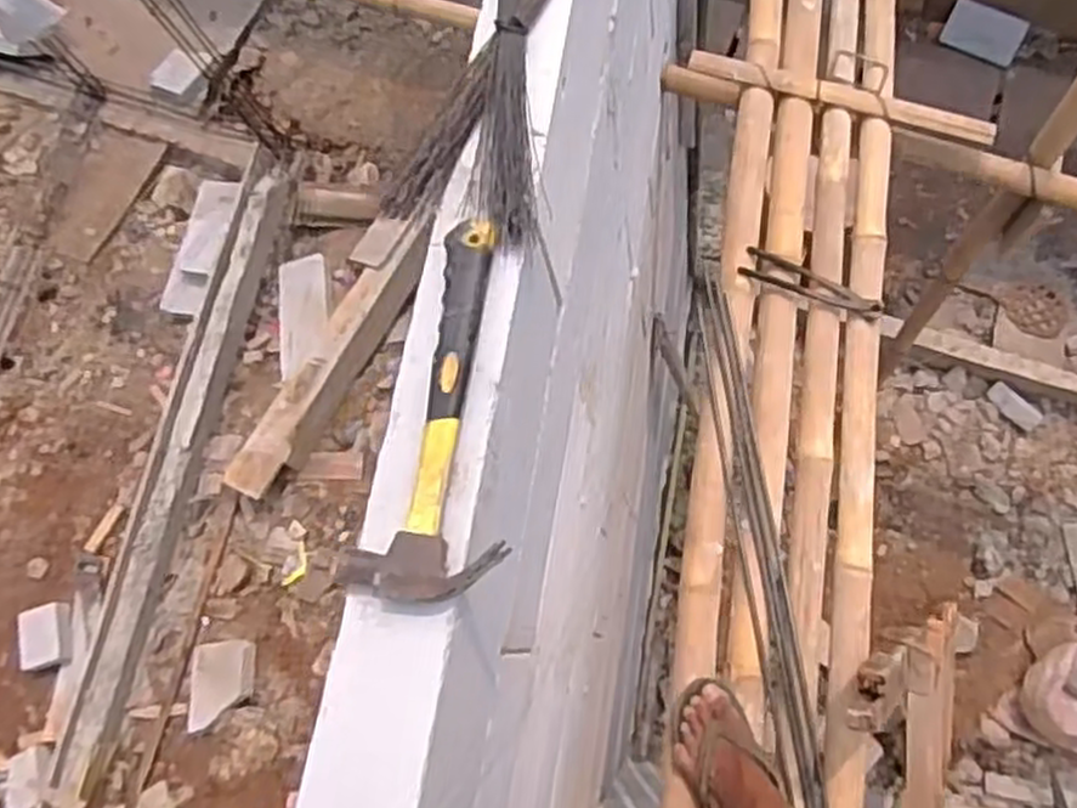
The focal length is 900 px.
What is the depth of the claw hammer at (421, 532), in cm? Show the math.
Opposite edges: (490, 225), (368, 595)
Real span across the line of sight ≈ 26.0 cm
Apparent span = √((490 - 368)² + (595 - 225)²) = 390 px
Distance from the camera = focal length × real span / apparent span = 900 × 26.0 / 390 = 60.0 cm
